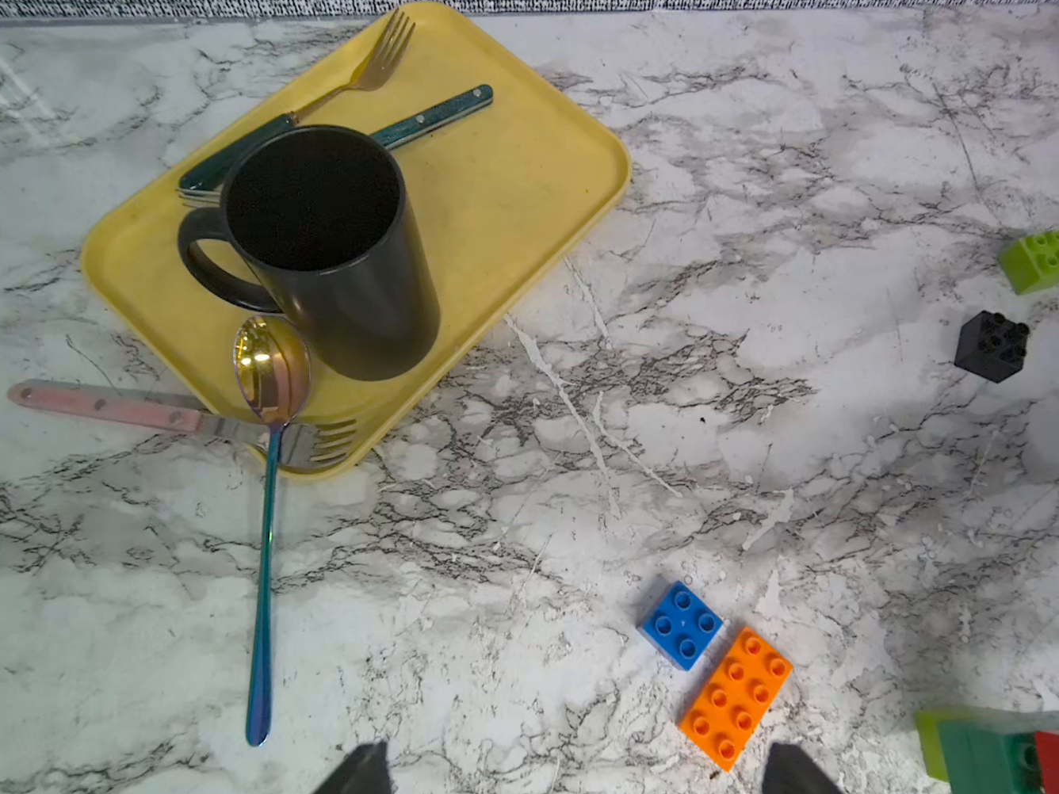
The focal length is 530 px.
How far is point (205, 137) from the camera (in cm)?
35.4
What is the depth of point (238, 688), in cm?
26.8
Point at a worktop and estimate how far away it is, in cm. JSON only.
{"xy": [861, 190], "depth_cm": 38.0}
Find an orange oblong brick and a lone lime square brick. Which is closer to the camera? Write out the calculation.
Orange oblong brick: at (737, 698), depth ≈ 27.5 cm
Lone lime square brick: at (1041, 261), depth ≈ 35.3 cm
Comparison: 27.5 < 35.3
Answer: orange oblong brick
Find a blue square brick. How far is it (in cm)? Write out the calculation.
Pixel: (682, 625)
Endpoints: (660, 650), (703, 602)
Size in pixels = √((703 - 660)² + (650 - 602)²) = 64 px
Physical size ≈ 3.2 cm
Distance from the camera = focal length · physical size / size in pixels = 530 · 3.2 / 64 = 26.5 cm
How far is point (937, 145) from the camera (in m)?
0.40
